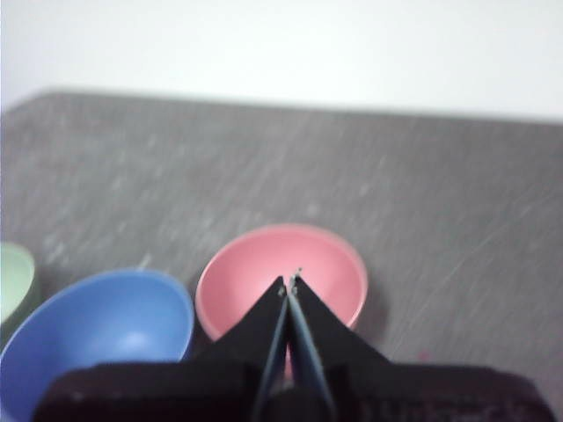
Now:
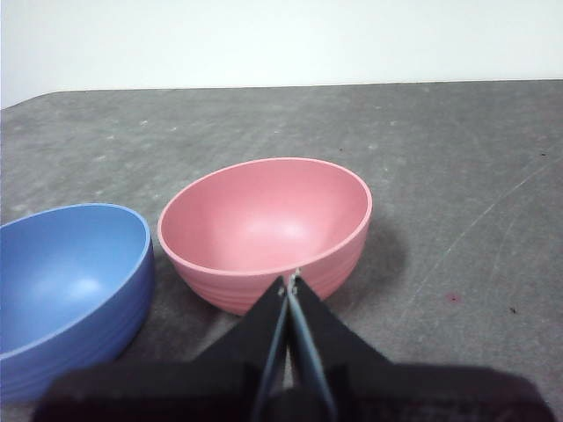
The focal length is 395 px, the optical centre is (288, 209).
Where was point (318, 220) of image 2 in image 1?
[320, 279]
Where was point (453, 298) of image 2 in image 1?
[423, 356]
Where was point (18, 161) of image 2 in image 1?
[37, 182]
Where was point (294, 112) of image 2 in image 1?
[292, 139]
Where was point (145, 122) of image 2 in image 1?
[153, 141]
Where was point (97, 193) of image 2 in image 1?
[120, 228]
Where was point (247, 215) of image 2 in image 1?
[260, 272]
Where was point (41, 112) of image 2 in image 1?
[46, 118]
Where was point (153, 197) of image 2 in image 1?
[172, 235]
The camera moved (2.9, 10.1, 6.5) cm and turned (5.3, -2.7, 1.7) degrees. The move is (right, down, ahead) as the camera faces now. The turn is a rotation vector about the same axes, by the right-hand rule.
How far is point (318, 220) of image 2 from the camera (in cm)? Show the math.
In image 1: (320, 279)
Lens distortion: small
Corrected for the turn = (320, 279) rotated by (-5.3, 2.7, -1.7) degrees = (342, 317)
Parallax in y = 317 − 220 = 97 px
Pixels from centre = 317 − 209 = 108 px
Depth = (focal length × move down − pixels from centre × move ahead) ÷ parallax = (395 × 10.1 − 108 × 6.5) ÷ 97 = (3989.5 − 702) ÷ 97 = 3287.5 ÷ 97 = 33.9 cm
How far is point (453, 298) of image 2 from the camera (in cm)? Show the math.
In image 1: (423, 356)
Lens distortion: small
Corrected for the turn = (423, 356) rotated by (-5.3, 2.7, -1.7) degrees = (455, 398)
Parallax in y = 398 − 298 = 100 px
Pixels from centre = 398 − 209 = 189 px
Depth = (focal length × move down − pixels from centre × move ahead) ÷ parallax = (395 × 10.1 − 189 × 6.5) ÷ 100 = (3989.5 − 1228.5) ÷ 100 = 2761 ÷ 100 = 27.6 cm
